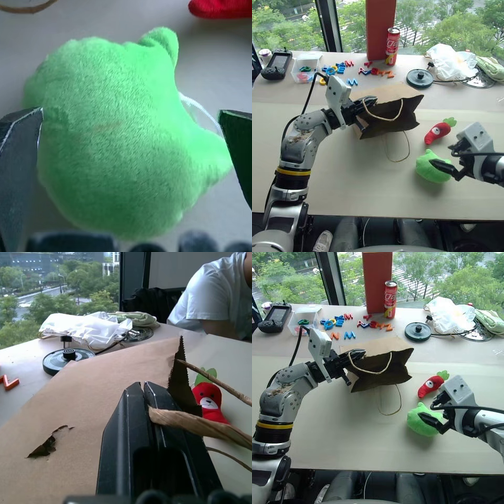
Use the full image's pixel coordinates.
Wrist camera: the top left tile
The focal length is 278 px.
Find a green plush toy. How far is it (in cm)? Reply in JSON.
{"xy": [120, 156], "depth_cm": 10.7}
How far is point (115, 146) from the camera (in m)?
0.11
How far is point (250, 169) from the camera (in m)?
0.09
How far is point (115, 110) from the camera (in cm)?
11.6
